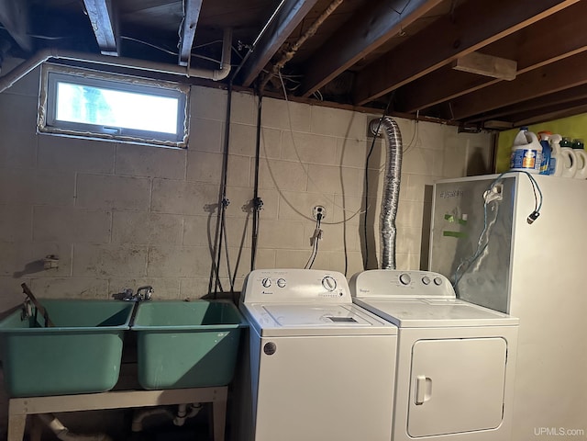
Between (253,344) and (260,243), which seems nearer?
(253,344)

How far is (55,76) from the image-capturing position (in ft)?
6.68

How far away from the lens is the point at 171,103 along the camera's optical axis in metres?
2.21

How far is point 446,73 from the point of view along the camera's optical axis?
2.21 metres

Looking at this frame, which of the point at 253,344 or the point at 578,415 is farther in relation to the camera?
the point at 578,415

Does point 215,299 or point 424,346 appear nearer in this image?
point 424,346

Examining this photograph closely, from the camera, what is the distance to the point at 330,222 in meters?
2.45

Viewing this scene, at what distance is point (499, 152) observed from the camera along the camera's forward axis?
9.07 feet

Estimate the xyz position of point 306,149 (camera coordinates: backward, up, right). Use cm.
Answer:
(-240, 44, 8)

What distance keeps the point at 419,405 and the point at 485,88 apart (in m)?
1.81

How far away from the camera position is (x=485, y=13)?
151 centimetres

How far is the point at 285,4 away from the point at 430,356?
5.16ft

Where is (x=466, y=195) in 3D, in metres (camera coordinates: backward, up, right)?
(-2.31, 0.15, 1.02)

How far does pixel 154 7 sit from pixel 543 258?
2.27 m

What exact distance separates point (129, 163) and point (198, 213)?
1.48 feet

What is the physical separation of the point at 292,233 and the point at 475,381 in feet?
4.00

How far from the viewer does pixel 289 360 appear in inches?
62.3

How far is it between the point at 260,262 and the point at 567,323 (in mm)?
1689

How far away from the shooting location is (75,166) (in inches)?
80.4

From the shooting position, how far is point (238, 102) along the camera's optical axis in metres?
2.26

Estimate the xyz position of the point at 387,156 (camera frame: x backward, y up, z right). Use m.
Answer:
(-2.40, 0.39, 0.58)
